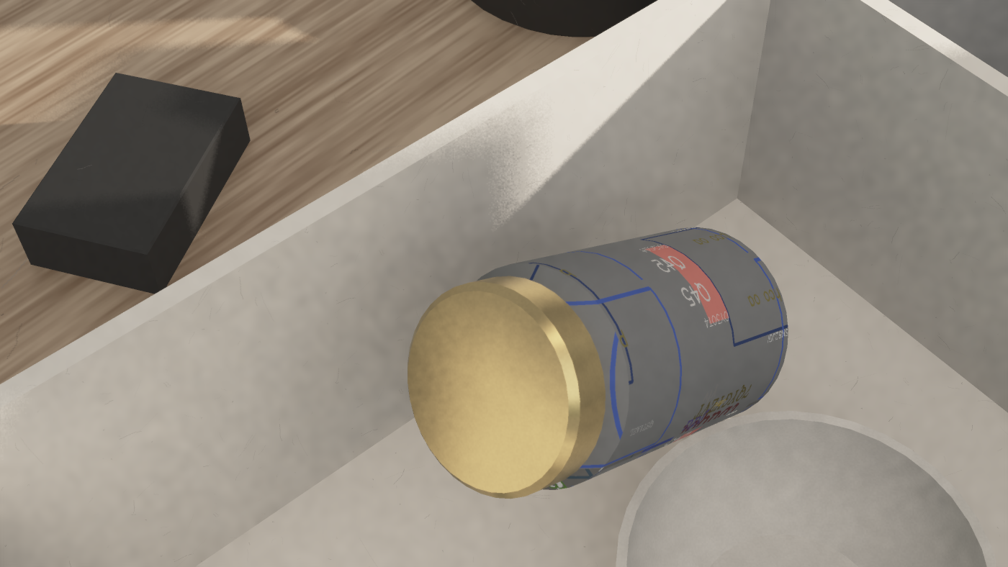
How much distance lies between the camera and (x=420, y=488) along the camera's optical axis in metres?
0.45

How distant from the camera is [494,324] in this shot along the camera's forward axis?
1.125 ft

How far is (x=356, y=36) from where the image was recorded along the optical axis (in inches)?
23.11

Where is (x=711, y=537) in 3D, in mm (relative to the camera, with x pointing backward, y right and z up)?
(-425, 64, -78)

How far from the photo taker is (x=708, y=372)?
0.38 m

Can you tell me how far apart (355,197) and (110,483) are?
10.3cm

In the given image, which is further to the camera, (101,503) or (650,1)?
(650,1)

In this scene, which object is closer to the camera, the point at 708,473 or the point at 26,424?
the point at 26,424

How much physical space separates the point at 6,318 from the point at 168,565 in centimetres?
13.1

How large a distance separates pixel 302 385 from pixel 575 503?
3.87 inches

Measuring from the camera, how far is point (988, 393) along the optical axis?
46.2 cm

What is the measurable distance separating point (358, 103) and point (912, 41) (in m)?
0.24

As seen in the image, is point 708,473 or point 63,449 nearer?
point 63,449

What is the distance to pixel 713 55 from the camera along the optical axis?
444mm

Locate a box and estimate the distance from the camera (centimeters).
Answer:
(134,183), 50.2 centimeters

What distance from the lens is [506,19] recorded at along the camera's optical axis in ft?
1.92

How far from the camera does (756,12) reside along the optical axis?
0.45m

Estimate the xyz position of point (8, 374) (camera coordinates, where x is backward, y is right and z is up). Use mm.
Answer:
(-481, -173, -32)
